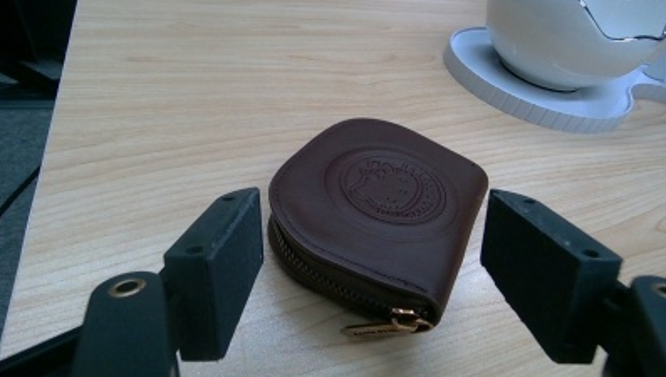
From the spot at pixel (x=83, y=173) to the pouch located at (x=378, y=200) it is 5.7 inches.
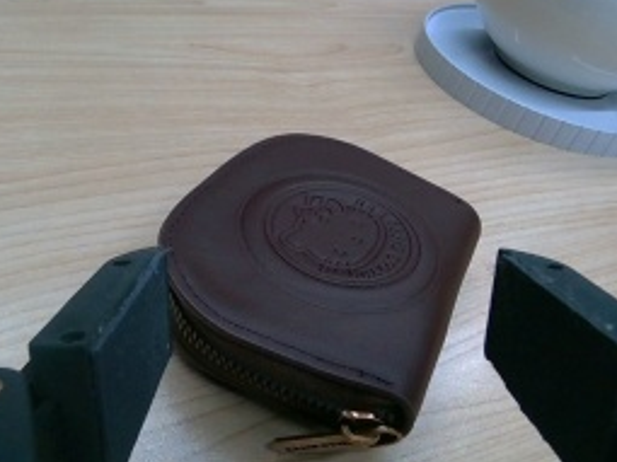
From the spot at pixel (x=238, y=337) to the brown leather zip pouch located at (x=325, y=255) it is 1.6 inches.
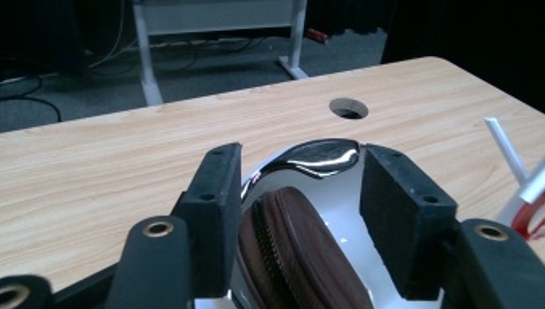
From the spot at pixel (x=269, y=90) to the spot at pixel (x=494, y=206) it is 11.1 inches.
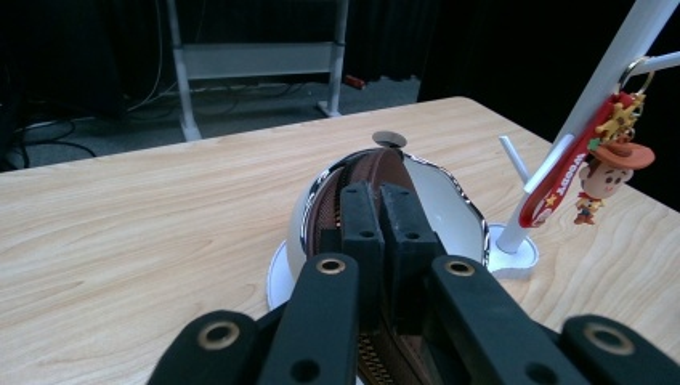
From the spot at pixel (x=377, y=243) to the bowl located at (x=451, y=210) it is 7.6 inches.
